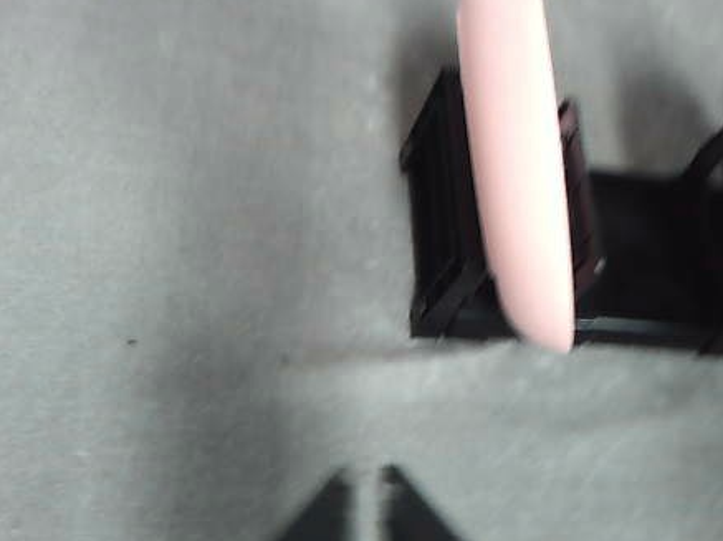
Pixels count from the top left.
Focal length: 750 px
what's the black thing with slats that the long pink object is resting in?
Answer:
looks like a black rack or holder
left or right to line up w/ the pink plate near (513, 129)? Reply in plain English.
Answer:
Hmm, right.
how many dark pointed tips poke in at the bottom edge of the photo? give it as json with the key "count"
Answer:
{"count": 2}
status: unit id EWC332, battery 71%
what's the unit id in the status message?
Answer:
it's EWC332
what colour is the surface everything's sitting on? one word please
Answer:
grey
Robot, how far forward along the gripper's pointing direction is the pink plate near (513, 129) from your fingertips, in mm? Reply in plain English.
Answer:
About 165 mm, forward only.
